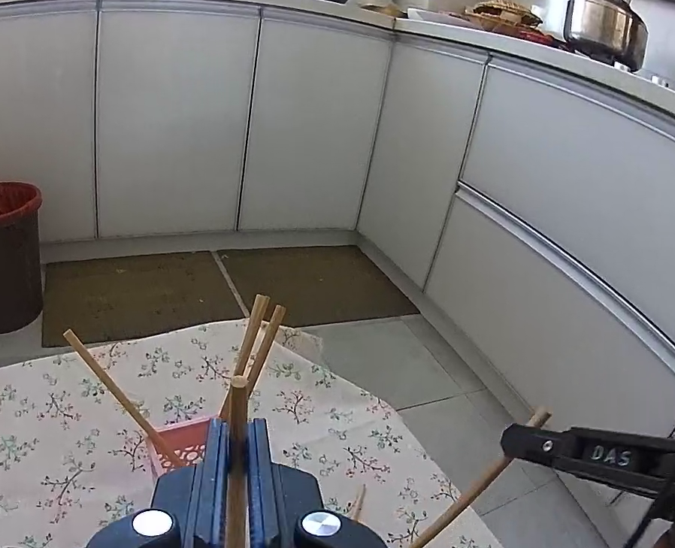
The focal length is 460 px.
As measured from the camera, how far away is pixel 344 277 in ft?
4.629

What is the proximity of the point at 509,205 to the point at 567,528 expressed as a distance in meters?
0.683

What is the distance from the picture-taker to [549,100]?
0.829 m

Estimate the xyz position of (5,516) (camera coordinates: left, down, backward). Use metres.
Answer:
(0.307, 0.230, -0.311)

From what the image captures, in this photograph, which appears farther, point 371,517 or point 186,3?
point 186,3

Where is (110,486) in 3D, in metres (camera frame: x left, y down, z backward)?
(0.219, 0.211, -0.384)

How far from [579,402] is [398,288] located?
710mm

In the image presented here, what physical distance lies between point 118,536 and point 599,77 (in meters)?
0.919

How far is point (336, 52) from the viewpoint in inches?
46.71

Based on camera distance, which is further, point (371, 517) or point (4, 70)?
point (4, 70)

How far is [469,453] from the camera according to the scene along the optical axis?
0.896 meters

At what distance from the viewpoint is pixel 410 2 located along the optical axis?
1.531 metres

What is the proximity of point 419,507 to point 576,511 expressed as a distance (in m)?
0.598

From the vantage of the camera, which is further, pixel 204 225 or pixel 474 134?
pixel 204 225

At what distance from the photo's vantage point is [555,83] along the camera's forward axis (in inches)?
31.68

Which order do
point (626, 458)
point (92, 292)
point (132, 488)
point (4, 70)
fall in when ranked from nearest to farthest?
point (626, 458) → point (132, 488) → point (4, 70) → point (92, 292)

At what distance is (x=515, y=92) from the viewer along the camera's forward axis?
905mm

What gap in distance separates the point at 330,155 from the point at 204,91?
0.426 m

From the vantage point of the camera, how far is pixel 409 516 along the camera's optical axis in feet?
1.451

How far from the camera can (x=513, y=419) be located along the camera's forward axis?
101.6 cm

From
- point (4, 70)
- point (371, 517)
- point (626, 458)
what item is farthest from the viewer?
point (4, 70)

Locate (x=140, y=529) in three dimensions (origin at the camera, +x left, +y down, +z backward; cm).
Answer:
(3.2, 4.4, -6.5)

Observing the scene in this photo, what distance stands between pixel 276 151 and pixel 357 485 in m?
1.002
